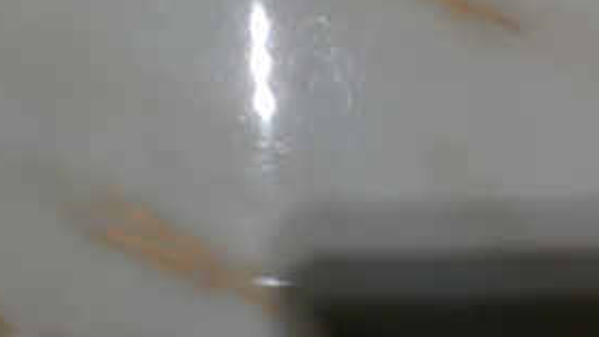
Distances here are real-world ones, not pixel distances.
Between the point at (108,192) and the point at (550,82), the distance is 11.4 cm.
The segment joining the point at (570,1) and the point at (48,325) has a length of 15.4 cm.
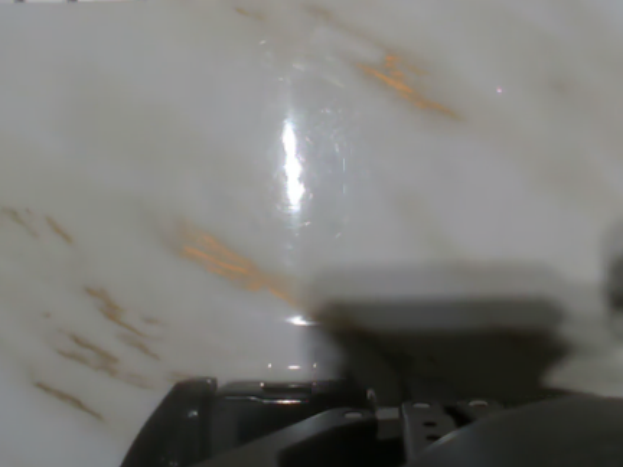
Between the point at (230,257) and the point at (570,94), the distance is 14.3 cm.
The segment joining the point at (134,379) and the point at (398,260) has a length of 11.0 cm.
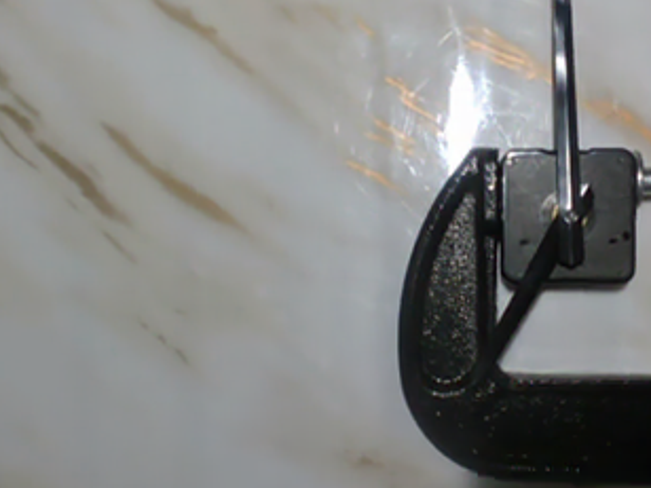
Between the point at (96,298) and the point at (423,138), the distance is 15.9 cm.
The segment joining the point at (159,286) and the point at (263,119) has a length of 8.5 cm.
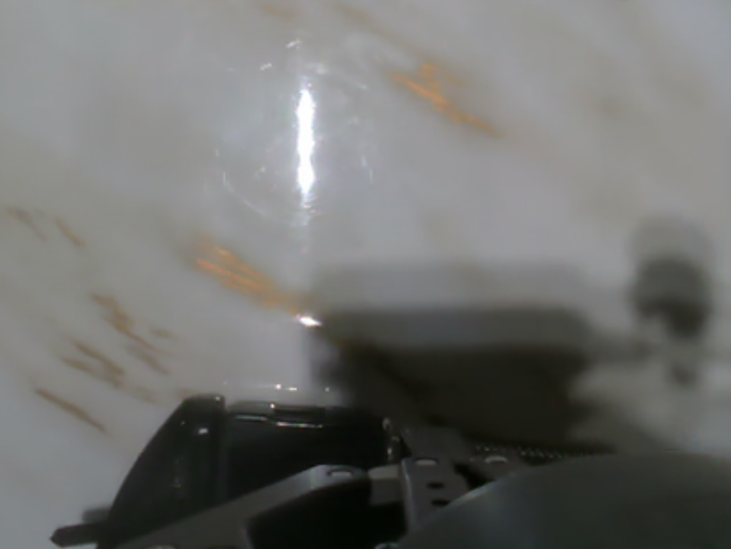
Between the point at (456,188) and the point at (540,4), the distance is 7.0 cm.
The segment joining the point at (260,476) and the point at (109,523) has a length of 5.6 cm.
